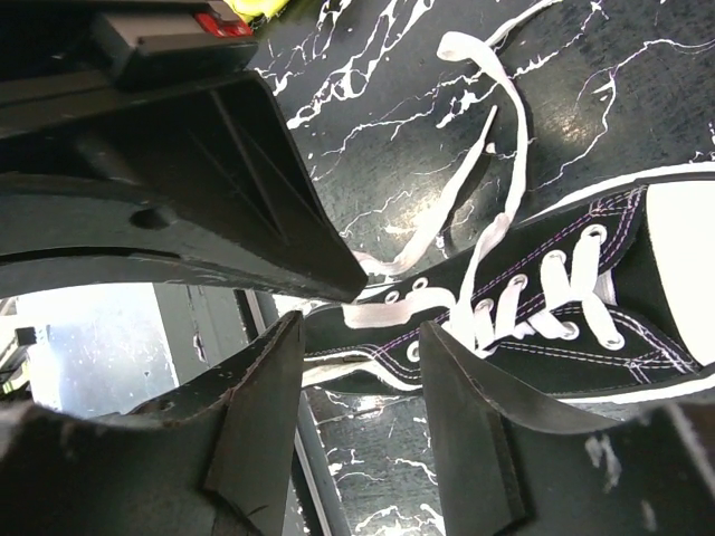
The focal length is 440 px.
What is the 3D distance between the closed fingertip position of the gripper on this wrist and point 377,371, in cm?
7.0

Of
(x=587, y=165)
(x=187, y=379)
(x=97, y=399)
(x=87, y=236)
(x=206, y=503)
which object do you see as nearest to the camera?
(x=206, y=503)

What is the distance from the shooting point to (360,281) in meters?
0.152

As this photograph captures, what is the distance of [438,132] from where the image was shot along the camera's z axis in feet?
0.823

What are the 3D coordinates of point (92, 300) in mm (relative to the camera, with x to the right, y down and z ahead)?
(-340, 36, 547)

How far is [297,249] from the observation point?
0.427 ft

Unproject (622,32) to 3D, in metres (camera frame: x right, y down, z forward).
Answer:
(0.117, -0.107, 0.193)

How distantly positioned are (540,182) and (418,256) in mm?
79

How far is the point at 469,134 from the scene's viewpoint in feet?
0.786

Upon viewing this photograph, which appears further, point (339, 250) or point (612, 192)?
point (612, 192)

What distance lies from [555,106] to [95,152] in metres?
0.202

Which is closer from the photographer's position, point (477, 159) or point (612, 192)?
point (612, 192)

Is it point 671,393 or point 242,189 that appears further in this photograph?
point 671,393

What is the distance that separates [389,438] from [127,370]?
35.5 centimetres

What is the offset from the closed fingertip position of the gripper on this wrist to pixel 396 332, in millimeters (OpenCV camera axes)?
(18, 9, 61)

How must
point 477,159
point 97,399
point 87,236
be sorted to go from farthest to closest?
point 97,399
point 477,159
point 87,236

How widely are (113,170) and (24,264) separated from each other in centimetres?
3.0

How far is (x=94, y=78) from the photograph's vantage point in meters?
0.090

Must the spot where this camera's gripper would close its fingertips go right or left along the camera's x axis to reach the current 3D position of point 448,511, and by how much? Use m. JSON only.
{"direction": "right", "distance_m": 0.022}

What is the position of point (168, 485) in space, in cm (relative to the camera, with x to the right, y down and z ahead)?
(-2.5, 2.7, 5.6)

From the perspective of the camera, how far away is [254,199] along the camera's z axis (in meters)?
0.124

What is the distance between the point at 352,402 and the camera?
0.983ft

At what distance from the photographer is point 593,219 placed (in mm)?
169

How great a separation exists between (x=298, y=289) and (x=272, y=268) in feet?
0.067

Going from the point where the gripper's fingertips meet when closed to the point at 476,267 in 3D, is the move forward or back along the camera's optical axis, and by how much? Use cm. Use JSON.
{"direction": "forward", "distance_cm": 3.9}

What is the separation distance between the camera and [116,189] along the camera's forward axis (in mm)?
87

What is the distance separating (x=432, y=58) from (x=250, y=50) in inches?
6.05
